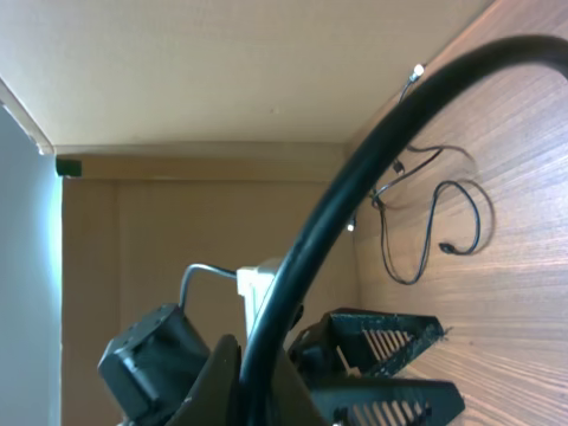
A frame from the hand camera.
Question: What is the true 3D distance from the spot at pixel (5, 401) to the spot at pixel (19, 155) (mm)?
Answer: 1419 mm

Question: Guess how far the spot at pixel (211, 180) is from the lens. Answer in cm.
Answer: 99.1 cm

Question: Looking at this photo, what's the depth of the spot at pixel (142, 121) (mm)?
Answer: 833 mm

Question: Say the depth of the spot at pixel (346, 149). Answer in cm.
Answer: 106.7 cm

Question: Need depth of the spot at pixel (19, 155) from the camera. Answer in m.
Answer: 2.180 m

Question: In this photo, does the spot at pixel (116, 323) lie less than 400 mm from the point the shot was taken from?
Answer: No

